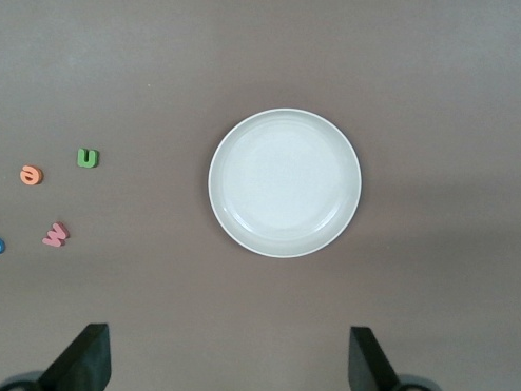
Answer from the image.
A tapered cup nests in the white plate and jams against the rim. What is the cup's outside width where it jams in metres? 0.186 m
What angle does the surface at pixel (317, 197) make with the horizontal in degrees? 2°
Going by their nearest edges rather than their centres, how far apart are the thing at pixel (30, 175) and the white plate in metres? 0.228 m
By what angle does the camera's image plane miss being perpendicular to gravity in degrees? 14°
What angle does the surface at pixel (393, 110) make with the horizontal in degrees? 0°
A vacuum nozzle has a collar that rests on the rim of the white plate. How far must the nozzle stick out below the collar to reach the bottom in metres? 0.017 m
